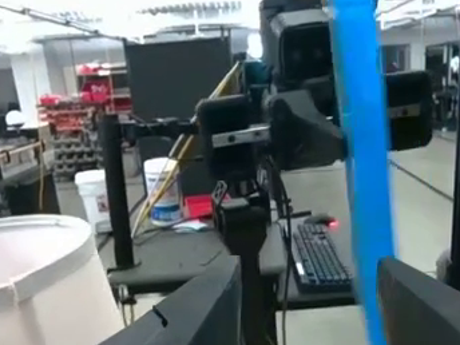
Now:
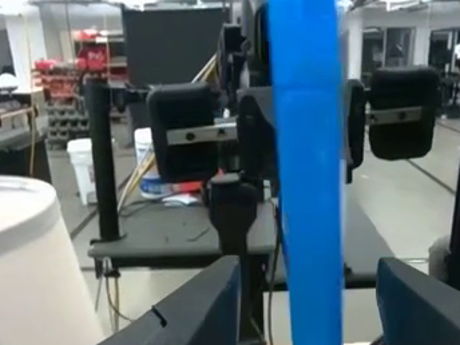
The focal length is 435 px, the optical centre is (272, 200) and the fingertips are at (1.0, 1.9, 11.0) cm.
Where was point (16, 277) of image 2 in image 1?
[65, 305]
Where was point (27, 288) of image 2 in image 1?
[74, 314]
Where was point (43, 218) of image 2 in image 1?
[83, 251]
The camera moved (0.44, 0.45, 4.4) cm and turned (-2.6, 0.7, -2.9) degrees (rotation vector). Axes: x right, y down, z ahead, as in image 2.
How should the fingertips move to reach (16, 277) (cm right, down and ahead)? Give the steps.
Same point in image 1: (65, 305)
Lens distortion: small
Corrected for the turn = (65, 305) rotated by (2.6, -0.7, 2.9) degrees = (56, 274)
Shift in x = 56 - 16 = 40 px
Pixels from centre = 56 - 272 = -216 px
Depth = (focal length × move right - pixels from centre × move ahead) / shift = (435 × 0.44 - (-216) × 4.4) / 40 = (191.4 - (-950.4)) / 40 = 1141.8 / 40 = 28.5 cm
Right of the camera ≈ -17.0 cm
Down from the camera ≈ 5.1 cm
From the fingertips = (right, down, depth) - fingertips = (-17.0, 5.1, 28.5) - (1.0, 1.9, 11.0) = (-18.0, 3.2, 17.5) cm
Between the fingers? no
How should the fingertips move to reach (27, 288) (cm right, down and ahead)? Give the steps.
Same point in image 1: (74, 314)
Lens distortion: small
Corrected for the turn = (74, 314) rotated by (2.6, -0.7, 2.9) degrees = (65, 284)
Shift in x = 65 - 27 = 38 px
Pixels from centre = 65 - 272 = -207 px
Depth = (focal length × move right - pixels from centre × move ahead) / shift = (435 × 0.44 - (-207) × 4.4) / 38 = (191.4 - (-910.8)) / 38 = 1102.2 / 38 = 29.0 cm
Right of the camera ≈ -16.6 cm
Down from the camera ≈ 5.9 cm
From the fingertips = (right, down, depth) - fingertips = (-16.6, 5.9, 29.0) - (1.0, 1.9, 11.0) = (-17.6, 4.0, 18.0) cm
Between the fingers? no
